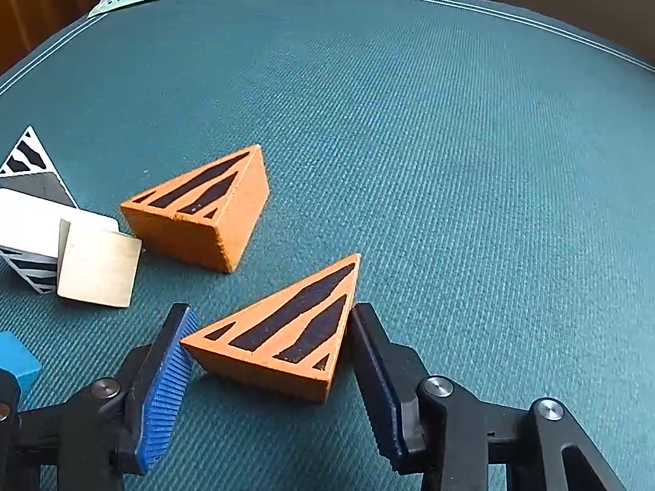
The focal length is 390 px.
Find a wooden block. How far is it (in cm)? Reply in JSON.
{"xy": [197, 218], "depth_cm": 12.6}
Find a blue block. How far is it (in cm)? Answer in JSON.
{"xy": [0, 350], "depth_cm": 11.5}
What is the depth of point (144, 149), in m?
0.202
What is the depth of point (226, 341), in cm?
9.4
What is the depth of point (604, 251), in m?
0.128
